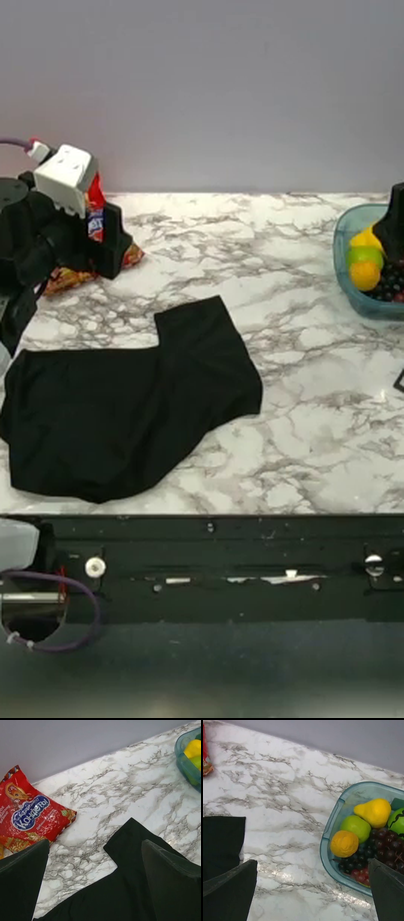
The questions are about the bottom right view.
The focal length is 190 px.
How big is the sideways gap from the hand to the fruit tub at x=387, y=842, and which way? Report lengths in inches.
Right: 5.9 in.
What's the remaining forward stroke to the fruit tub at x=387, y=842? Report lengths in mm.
About 172 mm.
